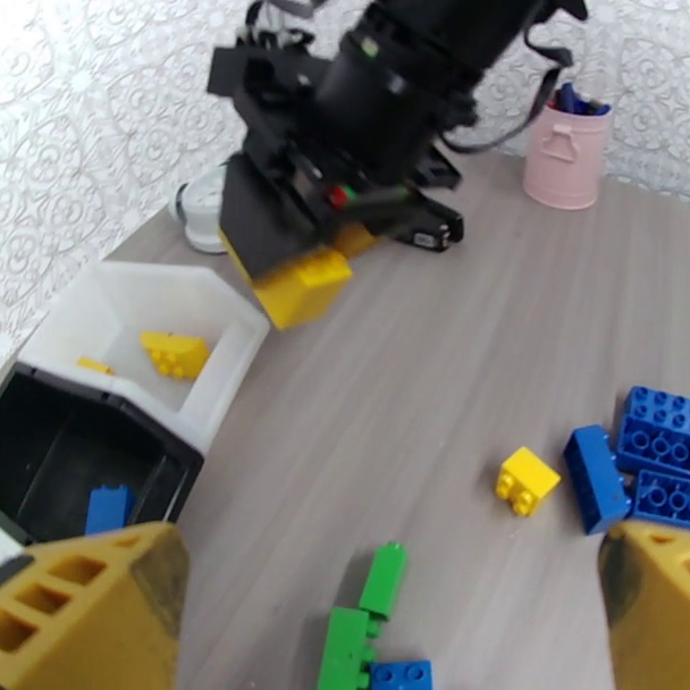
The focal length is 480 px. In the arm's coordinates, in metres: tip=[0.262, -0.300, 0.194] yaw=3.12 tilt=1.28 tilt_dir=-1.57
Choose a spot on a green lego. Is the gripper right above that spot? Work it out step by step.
Green lego: at (384, 580)
Going straight down, the gripper lands at: (413, 652)
Error right in the picture ≈ -0.014 m
Error up in the picture ≈ 0.039 m
Picture right, in the arm's axes = (cos(yaw), sin(yaw)) = (cos(3.12), sin(3.12)) = (-1.000, 0.022)
Picture up, in the arm's axes = (-sin(yaw), cos(yaw)) = (-0.022, -1.000)
Move = error right * picture right + error up * picture up = -0.014 * (-1.000, 0.022) + 0.039 * (-0.022, -1.000) = (0.013, -0.039) m
New position = tip + move = (0.262, -0.300) + (0.013, -0.039) = (0.275, -0.339) m
Length of the move = sqrt(0.013^2 + (-0.039)^2) = 0.041 m
Lined up (within 0.02 m)? 0.041 >= 0.02, so no
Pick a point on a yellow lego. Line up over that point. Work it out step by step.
Yellow lego: at (526, 480)
Going straight down, the gripper lands at: (413, 652)
Error right in the picture ≈ 0.069 m
Error up in the picture ≈ 0.092 m
Picture right, in the arm's axes = (cos(yaw), sin(yaw)) = (cos(3.12), sin(3.12)) = (-1.000, 0.022)
Picture up, in the arm's axes = (-sin(yaw), cos(yaw)) = (-0.022, -1.000)
Move = error right * picture right + error up * picture up = 0.069 * (-1.000, 0.022) + 0.092 * (-0.022, -1.000) = (-0.071, -0.090) m
New position = tip + move = (0.262, -0.300) + (-0.071, -0.090) = (0.191, -0.390) m
Length of the move = sqrt((-0.071)^2 + (-0.090)^2) = 0.115 m
Already lined up (within 0.02 m)? 0.115 >= 0.02, so no
